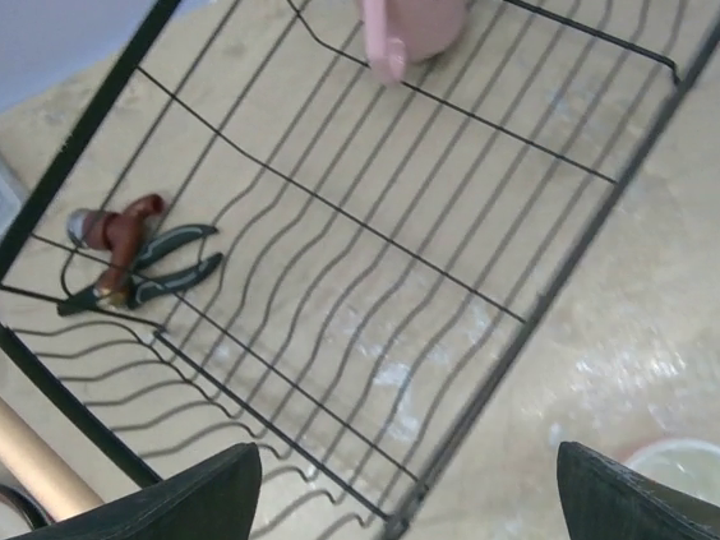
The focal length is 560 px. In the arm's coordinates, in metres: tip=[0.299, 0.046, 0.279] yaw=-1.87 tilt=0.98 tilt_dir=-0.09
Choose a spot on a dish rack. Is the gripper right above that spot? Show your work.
Dish rack: at (409, 203)
Where the gripper would land: (516, 440)
Offset right in the picture ~ -0.075 m
Offset up in the picture ~ 0.183 m
Picture right, in the arm's axes = (cos(yaw), sin(yaw)) = (cos(-1.87), sin(-1.87)) = (-0.295, -0.956)
Picture up, in the arm's axes = (-sin(yaw), cos(yaw)) = (0.956, -0.295)
Move = offset right * picture right + offset up * picture up = -0.075 * (-0.295, -0.956) + 0.183 * (0.956, -0.295) = (0.197, 0.018) m
Target = tip + move = (0.299, 0.046) + (0.197, 0.018) = (0.496, 0.064) m
Length of the move = sqrt(0.197**2 + 0.018**2) = 0.198 m
Lined up (within 0.02 m)? 0.198 >= 0.02, so no
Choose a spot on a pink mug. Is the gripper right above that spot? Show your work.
Pink mug: at (412, 28)
Where the gripper would land: (516, 440)
Offset right in the picture ~ -0.053 m
Offset up in the picture ~ 0.290 m
Picture right, in the arm's axes = (cos(yaw), sin(yaw)) = (cos(-1.87), sin(-1.87)) = (-0.295, -0.956)
Picture up, in the arm's axes = (-sin(yaw), cos(yaw)) = (0.956, -0.295)
Move = offset right * picture right + offset up * picture up = -0.053 * (-0.295, -0.956) + 0.290 * (0.956, -0.295) = (0.293, -0.035) m
Target = tip + move = (0.299, 0.046) + (0.293, -0.035) = (0.592, 0.011) m
Length of the move = sqrt(0.293**2 + (-0.035)**2) = 0.295 m
Lined up (within 0.02 m)? 0.295 >= 0.02, so no
